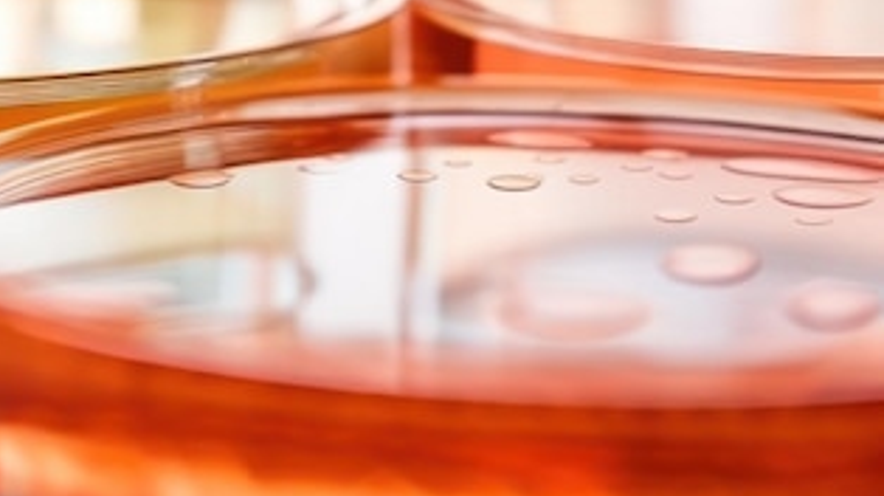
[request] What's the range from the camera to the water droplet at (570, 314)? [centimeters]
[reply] Approx. 34.8 centimeters
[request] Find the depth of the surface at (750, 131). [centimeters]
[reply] Approx. 38.2 centimeters
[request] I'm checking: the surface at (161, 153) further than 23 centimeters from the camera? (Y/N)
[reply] Y
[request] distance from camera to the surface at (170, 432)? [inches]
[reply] Approx. 13.0 inches
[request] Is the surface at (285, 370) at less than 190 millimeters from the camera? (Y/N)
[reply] N
